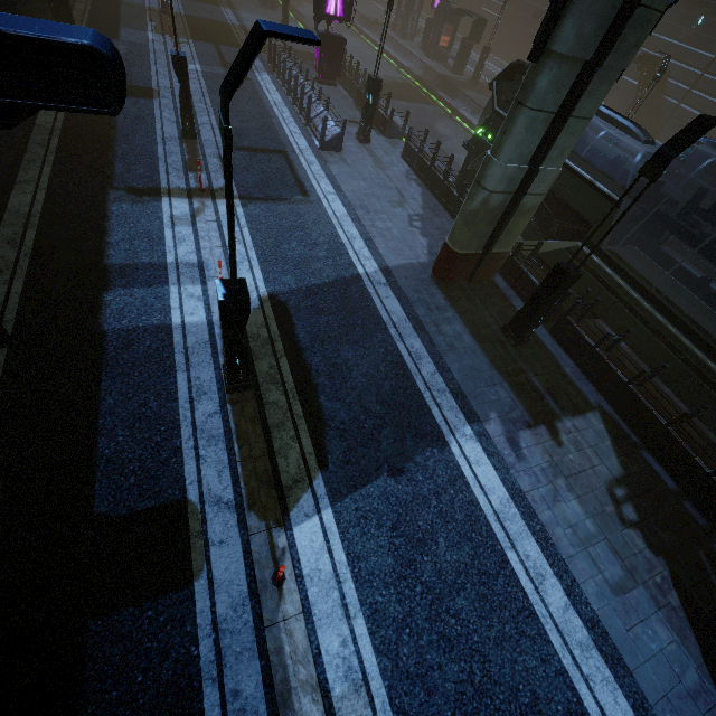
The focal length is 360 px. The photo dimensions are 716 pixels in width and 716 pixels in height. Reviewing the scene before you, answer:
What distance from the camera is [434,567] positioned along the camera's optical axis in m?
6.02

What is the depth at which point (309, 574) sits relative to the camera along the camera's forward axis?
5.58 m

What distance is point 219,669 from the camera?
468cm

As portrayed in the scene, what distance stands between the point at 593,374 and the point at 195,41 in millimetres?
26647

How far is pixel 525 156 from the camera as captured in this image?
8.39m

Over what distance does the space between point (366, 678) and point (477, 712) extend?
1622 mm

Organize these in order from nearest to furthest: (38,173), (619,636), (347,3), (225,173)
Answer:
(225,173) → (619,636) → (38,173) → (347,3)

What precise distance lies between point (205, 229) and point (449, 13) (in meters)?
34.1

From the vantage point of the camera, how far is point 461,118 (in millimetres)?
25406

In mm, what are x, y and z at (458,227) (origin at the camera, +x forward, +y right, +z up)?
(9867, 2760, 3592)

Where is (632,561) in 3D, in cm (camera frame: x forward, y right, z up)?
(687, 527, -389)

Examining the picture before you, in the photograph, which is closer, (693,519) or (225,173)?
(225,173)

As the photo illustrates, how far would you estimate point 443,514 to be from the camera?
21.7 feet

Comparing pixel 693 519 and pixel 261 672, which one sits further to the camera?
pixel 693 519

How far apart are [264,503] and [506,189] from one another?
8974 mm

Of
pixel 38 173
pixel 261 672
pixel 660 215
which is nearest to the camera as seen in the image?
pixel 261 672

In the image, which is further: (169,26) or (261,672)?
(169,26)

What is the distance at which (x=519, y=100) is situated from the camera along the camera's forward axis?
764 centimetres

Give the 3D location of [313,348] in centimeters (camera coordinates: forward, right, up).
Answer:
(839, -104, 22)

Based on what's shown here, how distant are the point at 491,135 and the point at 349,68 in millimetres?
13905

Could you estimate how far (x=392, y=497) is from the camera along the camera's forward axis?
6.61 m

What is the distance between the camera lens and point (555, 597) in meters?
6.14

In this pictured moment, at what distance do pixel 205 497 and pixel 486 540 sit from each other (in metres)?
4.98
